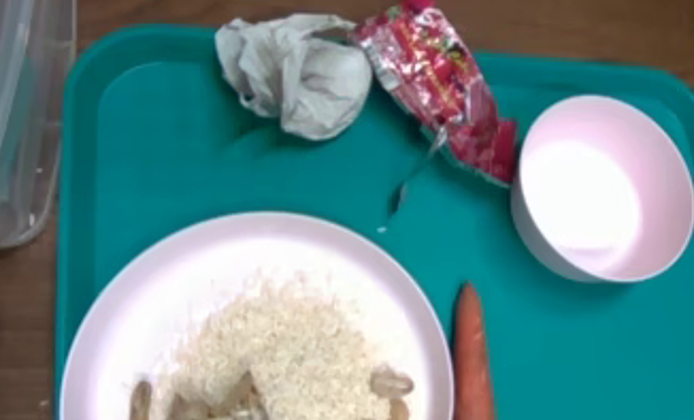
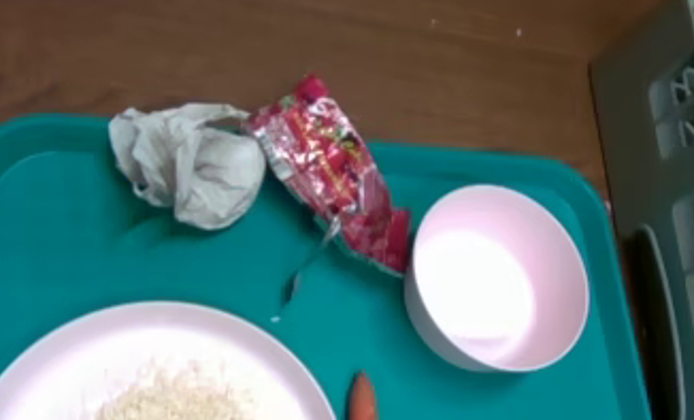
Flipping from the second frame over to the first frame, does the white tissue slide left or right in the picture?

right

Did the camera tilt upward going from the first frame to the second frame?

yes

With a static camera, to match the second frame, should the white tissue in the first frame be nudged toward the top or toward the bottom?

toward the bottom

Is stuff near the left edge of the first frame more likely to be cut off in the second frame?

yes

